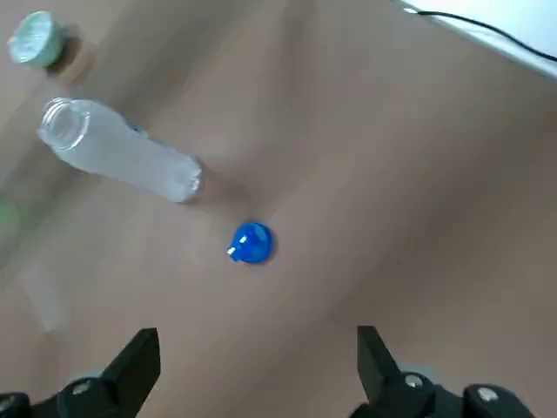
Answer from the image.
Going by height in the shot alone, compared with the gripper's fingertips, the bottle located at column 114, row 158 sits higher.
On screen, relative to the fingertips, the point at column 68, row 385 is lower.
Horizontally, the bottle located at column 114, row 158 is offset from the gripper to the left.
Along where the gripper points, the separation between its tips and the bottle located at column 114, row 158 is 11.6 inches.
